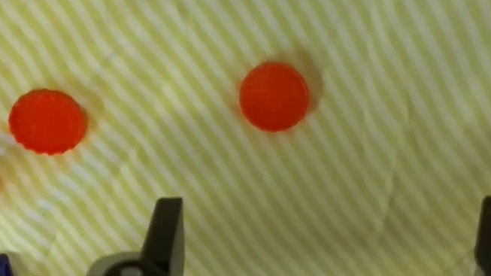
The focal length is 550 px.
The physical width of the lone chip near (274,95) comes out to 3.2 cm.
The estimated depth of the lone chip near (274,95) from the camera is 24.8 cm.
